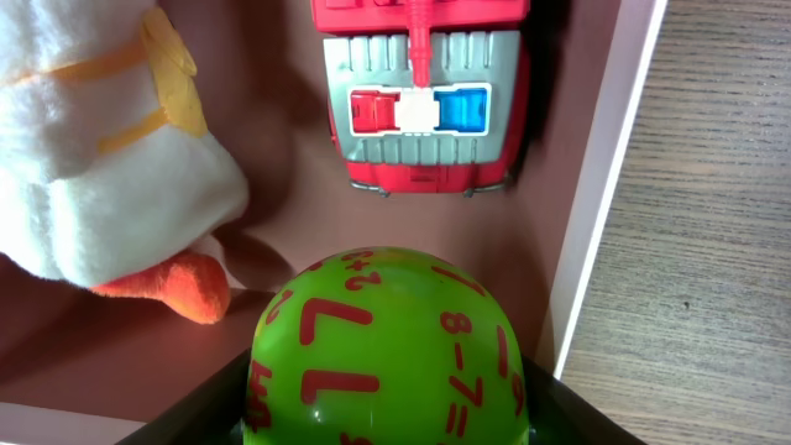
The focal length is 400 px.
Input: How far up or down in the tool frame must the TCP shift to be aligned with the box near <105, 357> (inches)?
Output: 1.6 down
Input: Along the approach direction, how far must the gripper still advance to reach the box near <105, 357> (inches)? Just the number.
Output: 1.8
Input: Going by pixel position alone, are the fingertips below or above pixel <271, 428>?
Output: above
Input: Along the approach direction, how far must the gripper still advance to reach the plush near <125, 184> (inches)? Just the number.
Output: 1.5
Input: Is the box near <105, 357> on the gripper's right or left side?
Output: left
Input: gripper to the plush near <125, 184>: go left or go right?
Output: left
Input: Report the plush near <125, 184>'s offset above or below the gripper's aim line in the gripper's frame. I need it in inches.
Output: 1.3 up
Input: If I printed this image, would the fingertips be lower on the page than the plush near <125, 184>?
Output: yes
